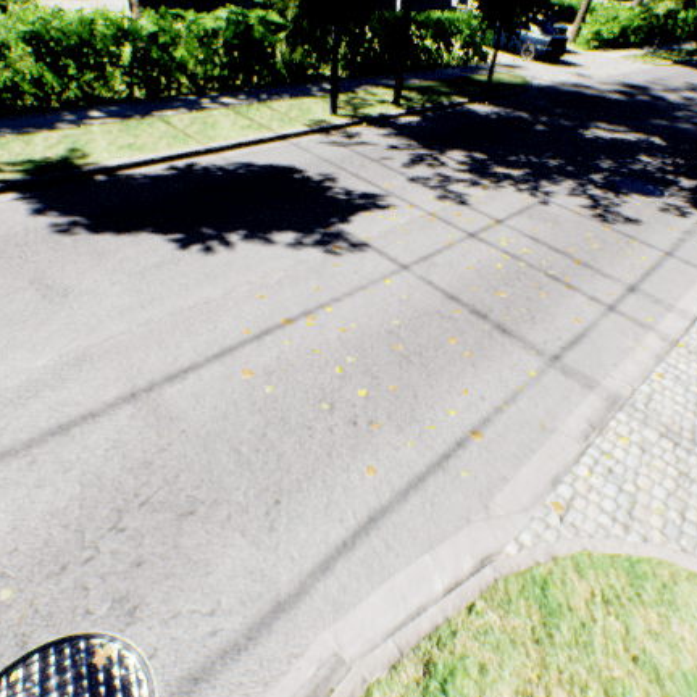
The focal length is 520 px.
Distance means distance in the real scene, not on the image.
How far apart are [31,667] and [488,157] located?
1188 cm

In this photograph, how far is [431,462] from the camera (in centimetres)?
520

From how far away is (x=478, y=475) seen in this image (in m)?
5.11

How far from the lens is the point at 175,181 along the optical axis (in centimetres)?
960

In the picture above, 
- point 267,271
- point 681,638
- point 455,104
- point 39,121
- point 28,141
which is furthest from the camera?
point 455,104

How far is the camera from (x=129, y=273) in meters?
7.33

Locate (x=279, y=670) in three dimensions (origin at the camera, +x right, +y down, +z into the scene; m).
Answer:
(-0.44, 2.23, 3.89)

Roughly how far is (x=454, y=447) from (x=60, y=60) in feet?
37.5

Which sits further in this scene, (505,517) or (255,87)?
(255,87)

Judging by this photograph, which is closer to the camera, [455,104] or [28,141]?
[28,141]

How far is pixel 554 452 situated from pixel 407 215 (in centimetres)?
540

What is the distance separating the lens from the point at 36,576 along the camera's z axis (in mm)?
4327

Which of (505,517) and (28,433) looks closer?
(505,517)

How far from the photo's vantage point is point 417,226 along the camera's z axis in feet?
29.4

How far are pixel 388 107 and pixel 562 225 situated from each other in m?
6.99

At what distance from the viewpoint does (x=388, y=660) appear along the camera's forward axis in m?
3.83

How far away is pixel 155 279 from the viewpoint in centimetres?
726

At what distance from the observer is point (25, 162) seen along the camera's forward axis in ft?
30.9

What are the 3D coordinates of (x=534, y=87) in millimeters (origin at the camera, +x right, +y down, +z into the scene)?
(7024, -9799, 17983)

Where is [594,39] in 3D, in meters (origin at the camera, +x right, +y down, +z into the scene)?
(13.53, -16.98, 25.69)

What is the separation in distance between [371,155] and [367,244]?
4.03 meters

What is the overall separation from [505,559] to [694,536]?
192cm

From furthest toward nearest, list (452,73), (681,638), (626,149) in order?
1. (452,73)
2. (626,149)
3. (681,638)
